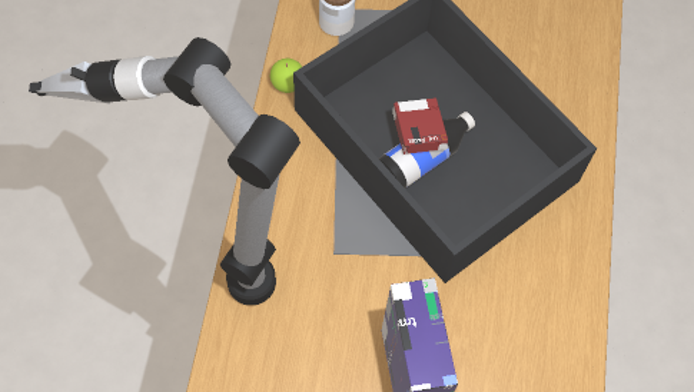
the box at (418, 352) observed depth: 1.33 m
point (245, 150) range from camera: 1.11 m
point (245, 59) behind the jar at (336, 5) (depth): 0.93 m
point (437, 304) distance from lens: 1.36 m
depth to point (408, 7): 1.68 m
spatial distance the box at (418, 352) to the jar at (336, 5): 0.66 m
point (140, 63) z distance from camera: 1.26 m
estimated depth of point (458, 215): 1.64 m
